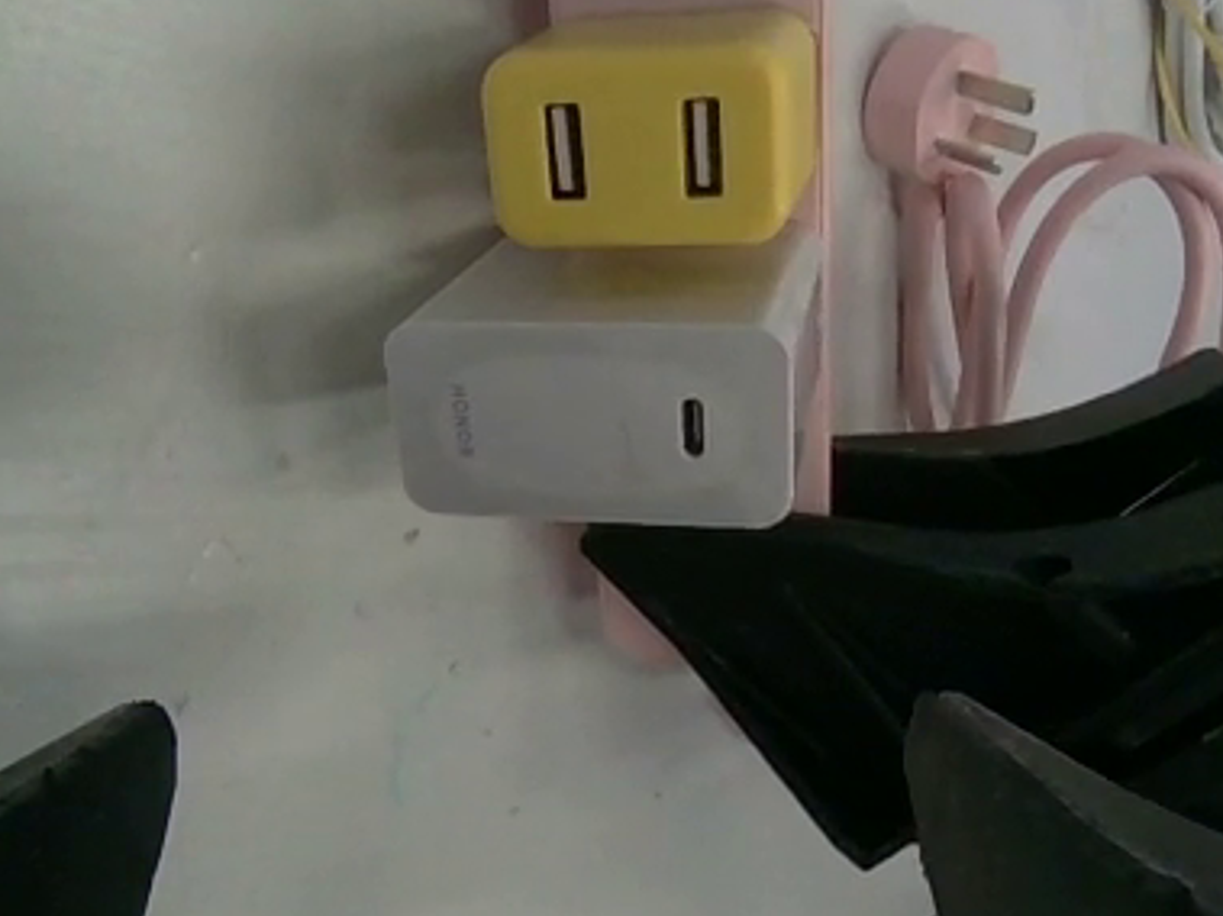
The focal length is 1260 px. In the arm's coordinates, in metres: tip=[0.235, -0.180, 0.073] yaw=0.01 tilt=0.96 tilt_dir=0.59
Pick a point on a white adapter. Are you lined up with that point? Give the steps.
White adapter: pixel (579, 385)
Going straight down, the gripper lands at: (210, 565)
Gap right in the picture: about 0.022 m
Gap up in the picture: about 0.033 m
Picture right, in the arm's axes = (cos(yaw), sin(yaw)) = (cos(0.01), sin(0.01)) = (1.000, 0.010)
Picture up, in the arm's axes = (-sin(yaw), cos(yaw)) = (-0.010, 1.000)
Move = gap right * picture right + gap up * picture up = 0.022 * (1.000, 0.010) + 0.033 * (-0.010, 1.000) = (0.022, 0.033) m
New position = tip + move = (0.235, -0.180) + (0.022, 0.033) = (0.257, -0.147) m
Length of the move = sqrt(0.022^2 + 0.033^2) = 0.040 m
Lined up (within 0.02 m)? 0.040 >= 0.02, so no
